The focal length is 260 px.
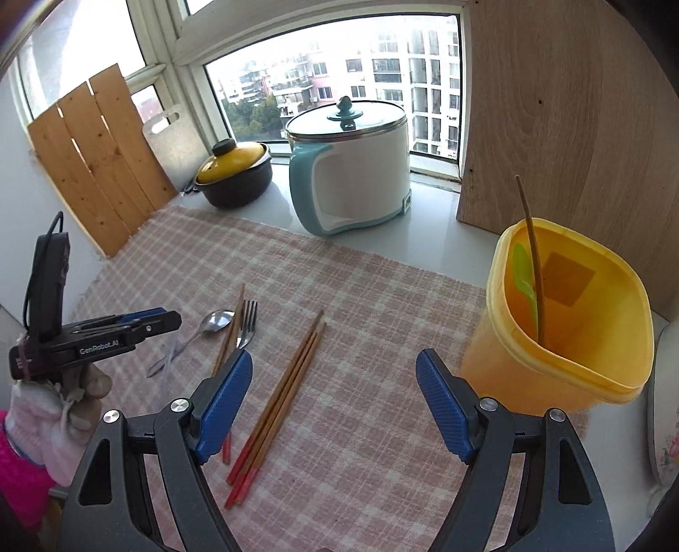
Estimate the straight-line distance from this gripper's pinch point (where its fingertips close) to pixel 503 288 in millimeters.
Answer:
97

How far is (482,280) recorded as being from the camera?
287 millimetres

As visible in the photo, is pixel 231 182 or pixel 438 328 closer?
pixel 438 328

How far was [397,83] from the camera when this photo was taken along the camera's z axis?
35.6 cm

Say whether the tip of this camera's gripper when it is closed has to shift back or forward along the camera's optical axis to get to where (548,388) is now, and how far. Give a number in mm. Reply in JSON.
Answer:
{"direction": "back", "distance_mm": 19}

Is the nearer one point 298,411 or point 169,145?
point 298,411

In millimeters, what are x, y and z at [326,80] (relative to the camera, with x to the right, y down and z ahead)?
(-16, -406, 410)

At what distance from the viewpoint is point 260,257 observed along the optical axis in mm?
373

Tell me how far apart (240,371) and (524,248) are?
0.668 feet

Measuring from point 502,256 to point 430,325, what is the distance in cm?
14.2

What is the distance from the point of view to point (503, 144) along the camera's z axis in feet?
0.798

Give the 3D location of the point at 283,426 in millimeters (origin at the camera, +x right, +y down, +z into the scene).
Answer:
(-50, 141, 224)

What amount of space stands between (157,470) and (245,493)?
0.127 meters

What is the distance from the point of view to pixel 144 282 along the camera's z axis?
1.297ft

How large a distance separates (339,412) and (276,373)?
0.263ft

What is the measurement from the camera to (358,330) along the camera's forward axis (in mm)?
276

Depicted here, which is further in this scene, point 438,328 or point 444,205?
point 444,205

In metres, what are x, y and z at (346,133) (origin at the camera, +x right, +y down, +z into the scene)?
(0.013, -0.166, 0.259)

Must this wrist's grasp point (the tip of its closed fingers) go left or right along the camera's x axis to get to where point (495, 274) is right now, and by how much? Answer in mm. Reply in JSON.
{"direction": "right", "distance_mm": 92}

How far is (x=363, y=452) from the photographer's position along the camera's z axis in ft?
0.652

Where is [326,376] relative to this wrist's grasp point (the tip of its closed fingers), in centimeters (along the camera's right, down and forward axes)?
(-1.0, 5.8, 12.2)

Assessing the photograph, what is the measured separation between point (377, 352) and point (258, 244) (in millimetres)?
247

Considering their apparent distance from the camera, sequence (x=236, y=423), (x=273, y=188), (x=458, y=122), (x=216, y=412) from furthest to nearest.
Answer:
1. (x=273, y=188)
2. (x=458, y=122)
3. (x=236, y=423)
4. (x=216, y=412)

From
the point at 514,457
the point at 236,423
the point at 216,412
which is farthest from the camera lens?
the point at 236,423

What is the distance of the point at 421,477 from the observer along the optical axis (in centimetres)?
17.4

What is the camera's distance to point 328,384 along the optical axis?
0.805 feet

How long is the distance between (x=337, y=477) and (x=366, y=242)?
0.950ft
